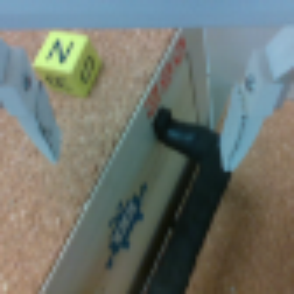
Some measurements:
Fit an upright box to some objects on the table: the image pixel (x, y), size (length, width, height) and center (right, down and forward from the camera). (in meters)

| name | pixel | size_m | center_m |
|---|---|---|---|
| yellow letter cube | [68, 61] | [0.064, 0.038, 0.034] | [-0.057, -0.075, 0.295] |

